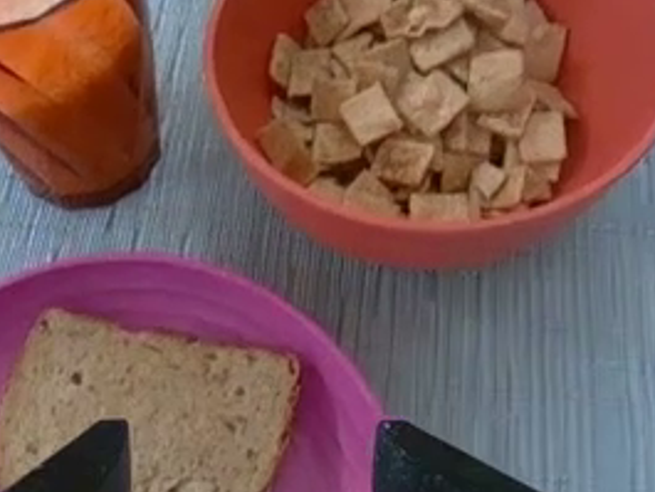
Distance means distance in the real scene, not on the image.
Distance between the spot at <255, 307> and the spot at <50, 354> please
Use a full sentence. The distance from the spot at <255, 307> to the spot at <50, 354> is 7.5 centimeters.
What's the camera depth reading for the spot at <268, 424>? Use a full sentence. The estimated depth of the spot at <268, 424> from the camera is 25.8 centimeters.
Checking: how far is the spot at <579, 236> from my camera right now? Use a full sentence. The camera sees the spot at <579, 236> at a depth of 32.3 centimeters.
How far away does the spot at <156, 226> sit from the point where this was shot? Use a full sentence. From where the picture was taken, the spot at <156, 226> is about 32.1 centimeters away.
